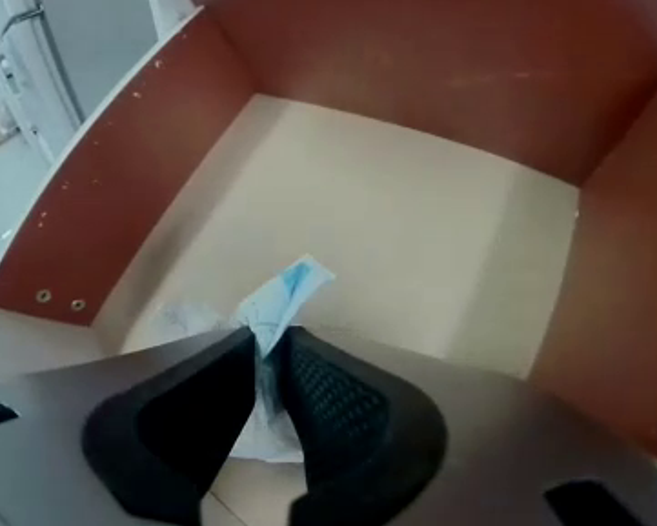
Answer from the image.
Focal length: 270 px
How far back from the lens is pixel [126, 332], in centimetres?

17.3 cm

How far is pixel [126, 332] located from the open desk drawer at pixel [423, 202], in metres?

0.226 m

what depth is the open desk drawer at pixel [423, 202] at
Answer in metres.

0.172 m

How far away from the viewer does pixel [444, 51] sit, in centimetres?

11.2 cm

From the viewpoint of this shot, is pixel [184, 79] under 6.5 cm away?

Nope

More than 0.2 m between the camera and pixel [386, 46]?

Nope

